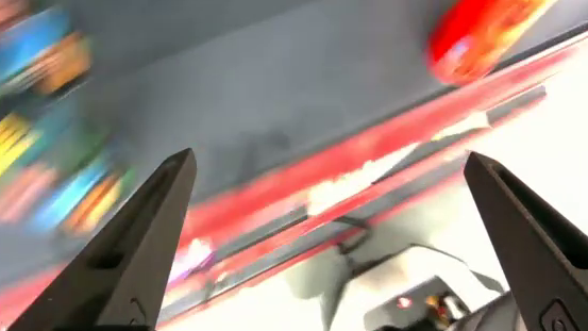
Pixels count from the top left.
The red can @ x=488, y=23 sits 0.26 metres from the camera.
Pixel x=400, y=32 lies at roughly 0.34 metres from the camera.
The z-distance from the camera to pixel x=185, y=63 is 0.33 metres.
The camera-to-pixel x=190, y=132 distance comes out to 0.31 metres.
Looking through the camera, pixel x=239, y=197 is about 0.29 metres away.
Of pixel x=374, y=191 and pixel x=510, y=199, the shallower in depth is pixel x=510, y=199.
